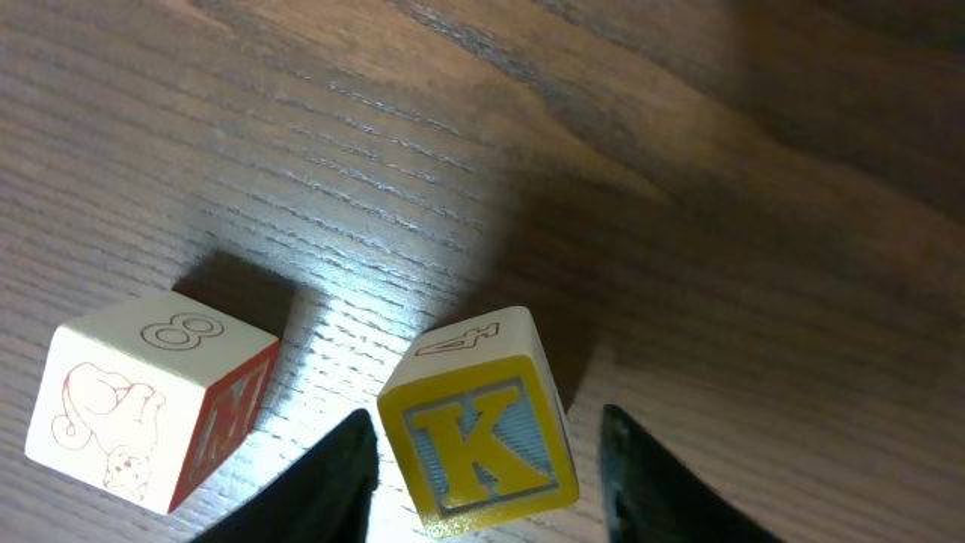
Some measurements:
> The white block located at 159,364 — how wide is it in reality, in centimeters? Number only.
4.2
